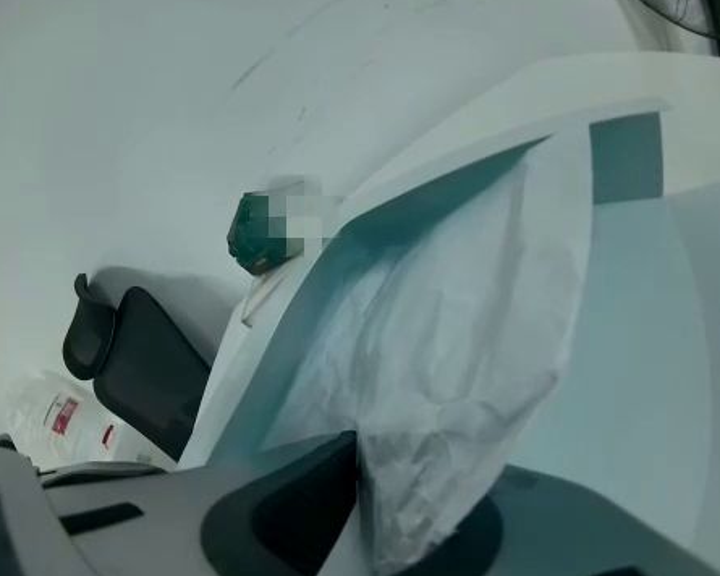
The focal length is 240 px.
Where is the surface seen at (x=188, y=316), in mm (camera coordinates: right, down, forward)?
(-481, 69, 599)

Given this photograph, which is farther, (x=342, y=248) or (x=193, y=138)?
(x=193, y=138)

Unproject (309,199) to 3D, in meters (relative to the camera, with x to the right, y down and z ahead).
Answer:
(-0.059, -0.106, 0.286)

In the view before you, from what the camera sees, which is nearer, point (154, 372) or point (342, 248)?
point (342, 248)

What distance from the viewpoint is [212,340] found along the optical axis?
0.65 metres

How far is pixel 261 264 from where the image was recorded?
32.7 centimetres

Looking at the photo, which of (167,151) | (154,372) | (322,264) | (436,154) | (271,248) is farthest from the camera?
(154,372)

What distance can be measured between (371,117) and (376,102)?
3.1 cm

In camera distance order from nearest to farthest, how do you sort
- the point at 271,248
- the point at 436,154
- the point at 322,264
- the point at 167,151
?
the point at 322,264
the point at 271,248
the point at 436,154
the point at 167,151

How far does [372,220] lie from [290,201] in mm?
159

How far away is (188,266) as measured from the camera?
1.752ft

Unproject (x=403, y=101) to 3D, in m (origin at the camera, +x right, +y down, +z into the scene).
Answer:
(0.086, -0.375, 0.431)

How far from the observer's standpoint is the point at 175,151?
0.41 m

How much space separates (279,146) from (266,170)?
0.06 m

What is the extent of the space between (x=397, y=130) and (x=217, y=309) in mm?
609

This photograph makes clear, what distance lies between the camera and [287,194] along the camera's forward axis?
0.28m

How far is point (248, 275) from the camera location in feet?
1.88

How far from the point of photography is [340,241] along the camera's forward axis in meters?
0.16

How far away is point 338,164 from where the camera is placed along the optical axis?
0.48m

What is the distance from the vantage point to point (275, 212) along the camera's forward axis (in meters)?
0.26

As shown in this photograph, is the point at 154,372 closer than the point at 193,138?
No

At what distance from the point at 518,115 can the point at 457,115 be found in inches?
7.31

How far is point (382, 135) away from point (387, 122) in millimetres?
28
